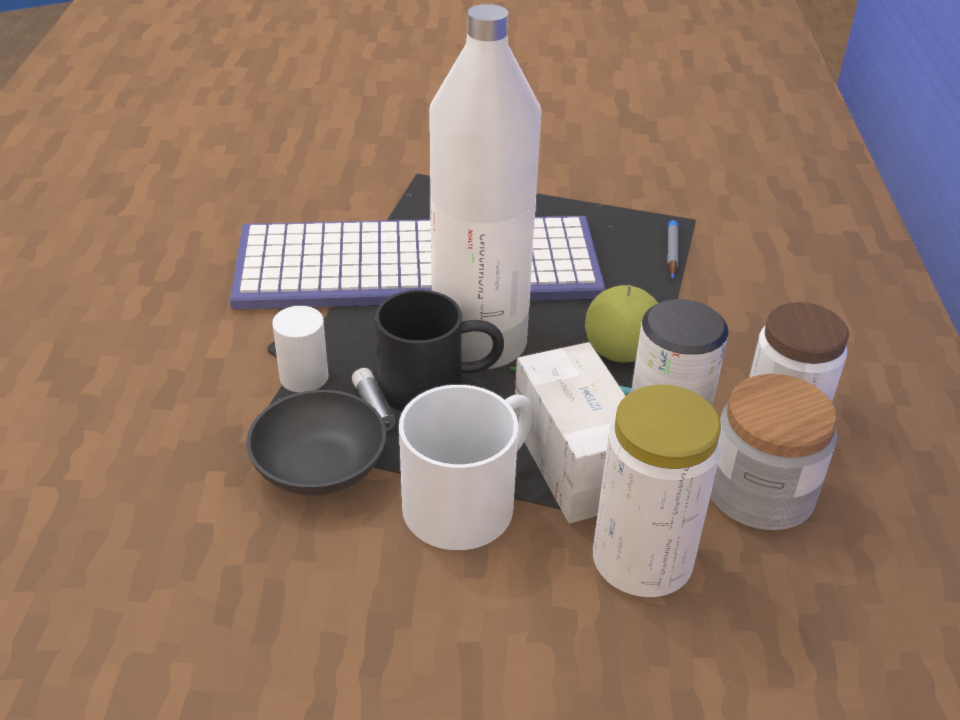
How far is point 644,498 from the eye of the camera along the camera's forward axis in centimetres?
70.6

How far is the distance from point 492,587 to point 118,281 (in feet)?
1.688

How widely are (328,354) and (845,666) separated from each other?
0.503 m

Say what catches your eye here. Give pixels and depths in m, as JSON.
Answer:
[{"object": "bottle", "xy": [485, 186], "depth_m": 0.839}, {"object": "mug", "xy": [425, 358], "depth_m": 0.876}]

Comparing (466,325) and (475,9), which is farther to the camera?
(466,325)

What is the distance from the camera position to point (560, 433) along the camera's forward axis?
2.625ft

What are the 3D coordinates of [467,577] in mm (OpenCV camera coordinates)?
(-9, 159, 787)

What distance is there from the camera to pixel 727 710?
70.8cm

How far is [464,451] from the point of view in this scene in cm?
85.3

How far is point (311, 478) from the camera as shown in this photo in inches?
33.49

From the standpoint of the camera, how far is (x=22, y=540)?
80.4 centimetres

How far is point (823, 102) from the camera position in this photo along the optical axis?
4.505ft

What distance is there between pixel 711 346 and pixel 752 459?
89mm

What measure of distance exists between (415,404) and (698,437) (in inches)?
8.55

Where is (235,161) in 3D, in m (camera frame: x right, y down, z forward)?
(-0.280, -0.228, 1.231)

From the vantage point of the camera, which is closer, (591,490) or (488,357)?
(591,490)

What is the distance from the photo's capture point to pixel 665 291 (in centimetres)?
105.6

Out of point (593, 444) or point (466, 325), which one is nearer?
point (593, 444)
